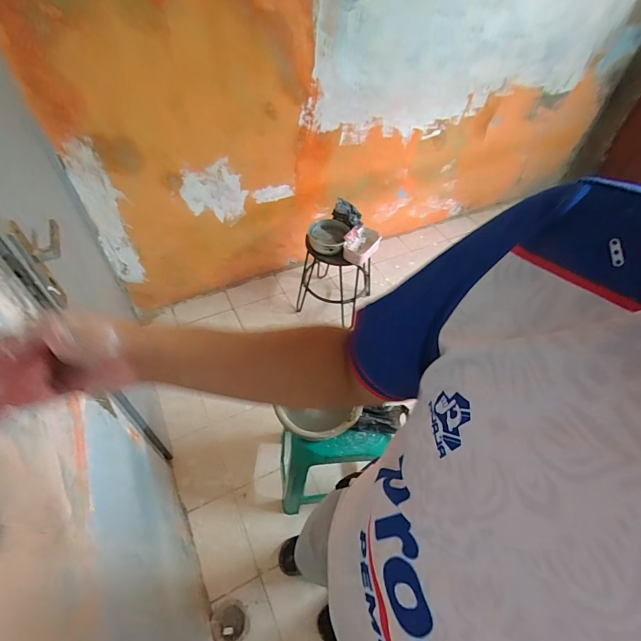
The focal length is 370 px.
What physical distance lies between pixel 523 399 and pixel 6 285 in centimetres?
76.9

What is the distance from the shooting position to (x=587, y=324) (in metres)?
0.18

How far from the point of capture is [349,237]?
5.257 ft

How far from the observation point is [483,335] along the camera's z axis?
0.22 m

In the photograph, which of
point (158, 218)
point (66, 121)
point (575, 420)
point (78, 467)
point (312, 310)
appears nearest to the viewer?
point (575, 420)

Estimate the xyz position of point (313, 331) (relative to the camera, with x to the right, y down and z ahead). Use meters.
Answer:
(-0.008, 0.013, 0.428)

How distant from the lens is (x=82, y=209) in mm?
1477

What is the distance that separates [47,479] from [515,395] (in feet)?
2.13

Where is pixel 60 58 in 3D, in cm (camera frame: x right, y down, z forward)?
(-81.3, -81.8, 114.7)

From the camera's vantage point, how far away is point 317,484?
1462 millimetres

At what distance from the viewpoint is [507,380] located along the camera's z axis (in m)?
0.20

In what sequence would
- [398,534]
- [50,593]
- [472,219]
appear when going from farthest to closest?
1. [472,219]
2. [50,593]
3. [398,534]

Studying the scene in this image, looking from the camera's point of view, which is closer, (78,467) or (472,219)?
(78,467)

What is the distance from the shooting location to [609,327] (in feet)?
0.58

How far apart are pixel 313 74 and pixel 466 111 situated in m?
0.87

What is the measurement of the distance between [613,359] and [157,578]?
106.1cm

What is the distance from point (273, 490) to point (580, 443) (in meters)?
1.41

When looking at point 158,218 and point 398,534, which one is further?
point 158,218

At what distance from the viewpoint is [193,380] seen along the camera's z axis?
0.37 meters

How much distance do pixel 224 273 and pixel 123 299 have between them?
0.53 metres

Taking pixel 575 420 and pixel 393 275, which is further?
pixel 393 275

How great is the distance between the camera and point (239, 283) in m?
2.15

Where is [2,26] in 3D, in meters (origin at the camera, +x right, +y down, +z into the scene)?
(-0.908, -0.838, 1.047)
